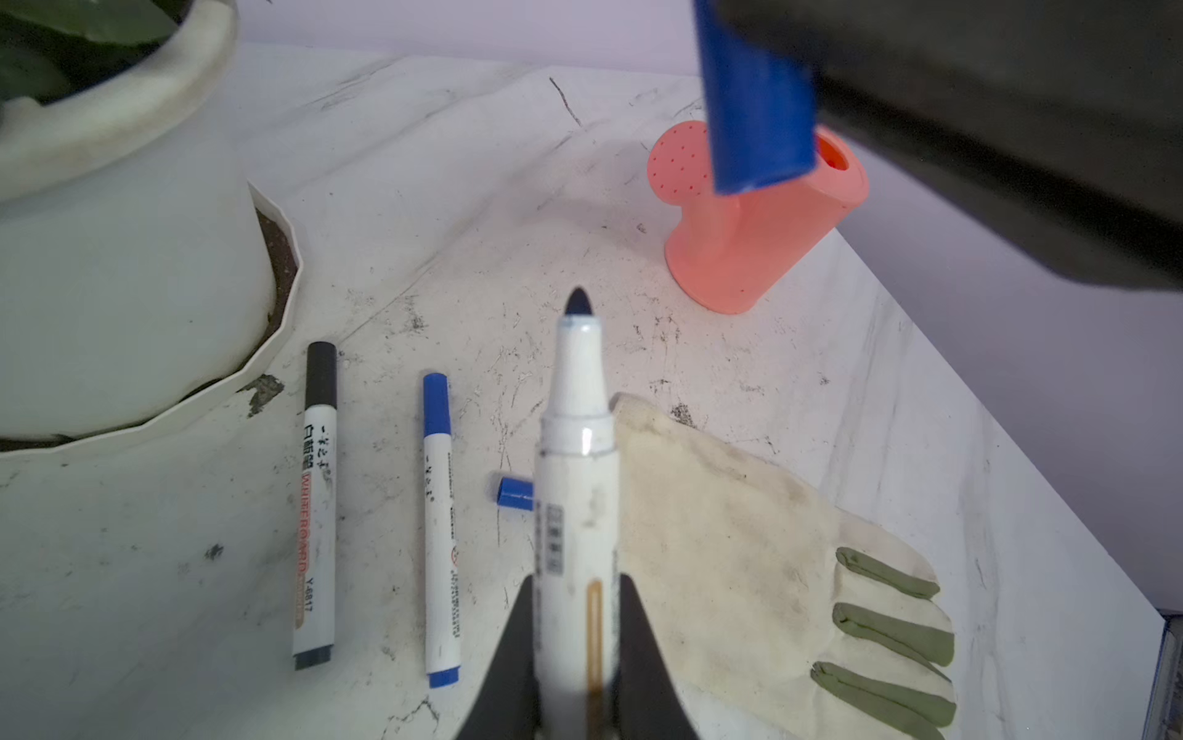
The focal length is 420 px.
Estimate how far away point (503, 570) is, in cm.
20.8
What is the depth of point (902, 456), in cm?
34.6
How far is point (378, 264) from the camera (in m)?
0.265
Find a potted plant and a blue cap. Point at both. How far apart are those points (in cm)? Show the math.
Potted plant: at (137, 279), depth ~ 13.3 cm
Blue cap: at (437, 420), depth ~ 22.0 cm
Difference across the image ~ 8.6 cm
Depth difference = 22.0 - 13.3 = 8.7 cm
Distance = sqrt(difference across the image**2 + depth difference**2) = sqrt(8.6**2 + 8.7**2) = 12.2 cm
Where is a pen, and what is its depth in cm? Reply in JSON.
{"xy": [441, 574], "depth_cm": 18.8}
